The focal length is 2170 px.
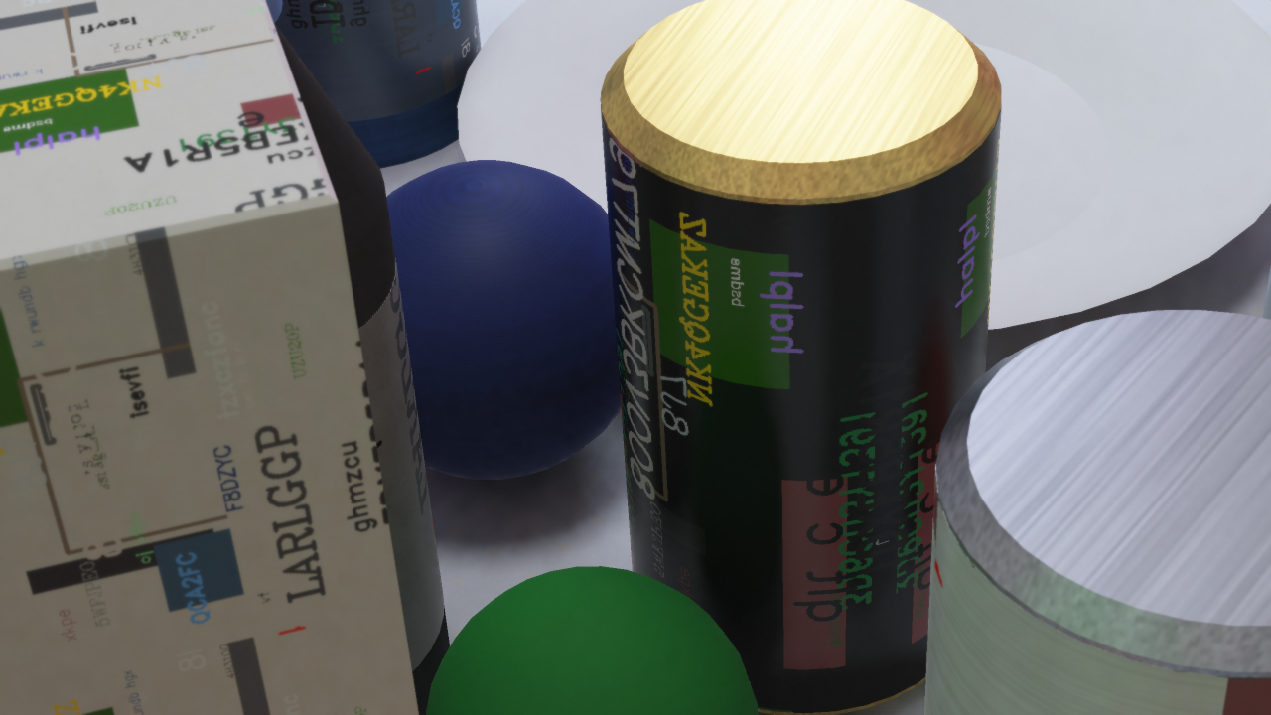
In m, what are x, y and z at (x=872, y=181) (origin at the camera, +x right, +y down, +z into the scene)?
(0.036, -0.027, 0.334)

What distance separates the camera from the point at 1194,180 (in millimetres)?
522

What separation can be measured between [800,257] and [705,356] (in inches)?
1.08

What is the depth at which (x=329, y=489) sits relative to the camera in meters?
0.246

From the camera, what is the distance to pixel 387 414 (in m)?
0.368

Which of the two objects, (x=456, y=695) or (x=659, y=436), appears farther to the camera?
(x=659, y=436)

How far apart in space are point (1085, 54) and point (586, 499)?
211 millimetres

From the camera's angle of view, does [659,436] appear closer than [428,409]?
Yes

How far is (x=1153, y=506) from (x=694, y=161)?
9.4 centimetres

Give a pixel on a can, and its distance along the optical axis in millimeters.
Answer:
[798, 321], 347 millimeters

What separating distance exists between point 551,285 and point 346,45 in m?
0.147

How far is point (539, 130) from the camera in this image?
0.553m

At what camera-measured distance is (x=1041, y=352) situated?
1.025 ft

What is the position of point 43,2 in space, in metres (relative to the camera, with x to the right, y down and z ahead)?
(-0.072, -0.043, 0.262)

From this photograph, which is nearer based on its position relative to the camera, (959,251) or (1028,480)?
(1028,480)

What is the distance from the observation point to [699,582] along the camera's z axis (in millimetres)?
390

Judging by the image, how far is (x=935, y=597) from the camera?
1.001ft

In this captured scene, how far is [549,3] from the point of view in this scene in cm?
59.5
